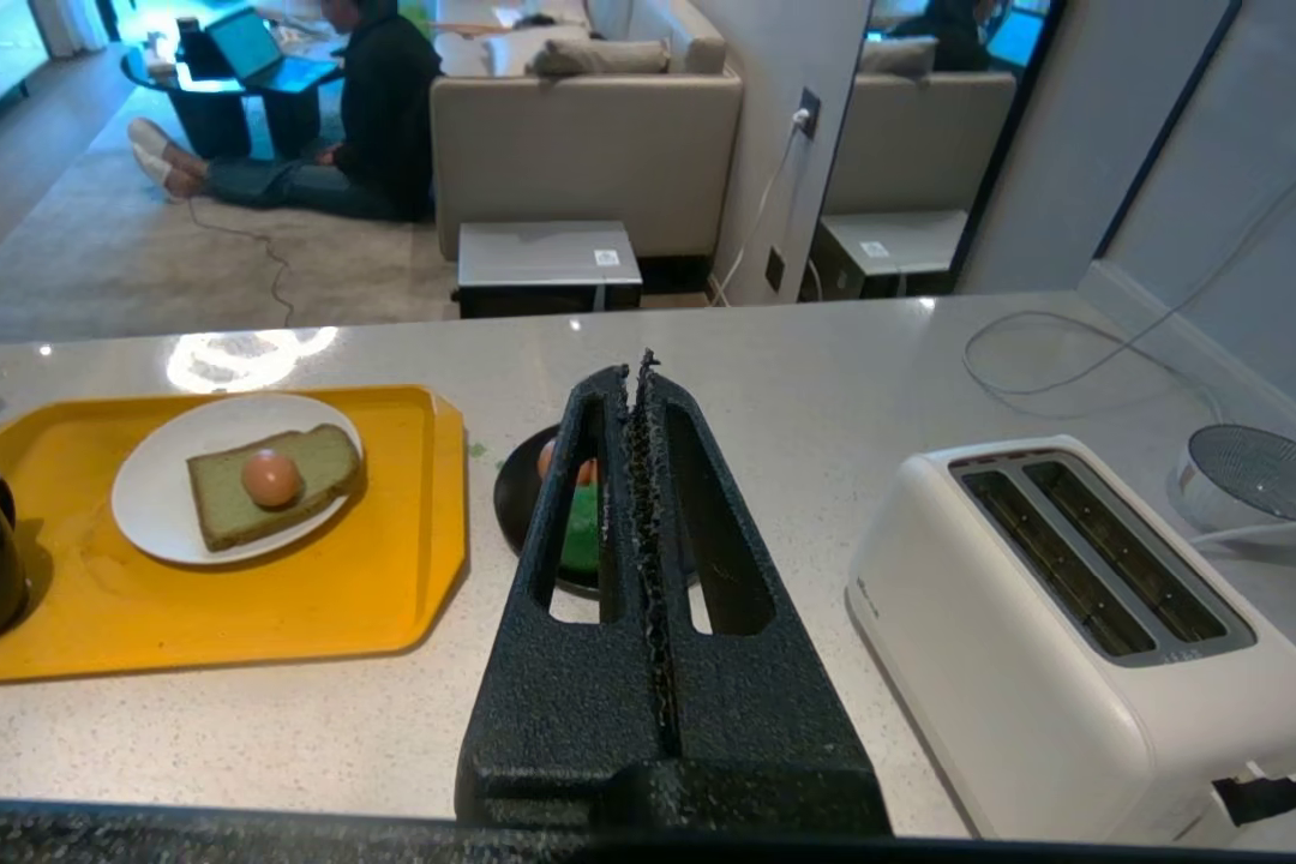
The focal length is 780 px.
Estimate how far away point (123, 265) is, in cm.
256.4
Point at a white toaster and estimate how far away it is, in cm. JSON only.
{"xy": [1067, 624], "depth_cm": 38.7}
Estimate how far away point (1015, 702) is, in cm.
40.7
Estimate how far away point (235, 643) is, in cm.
55.4
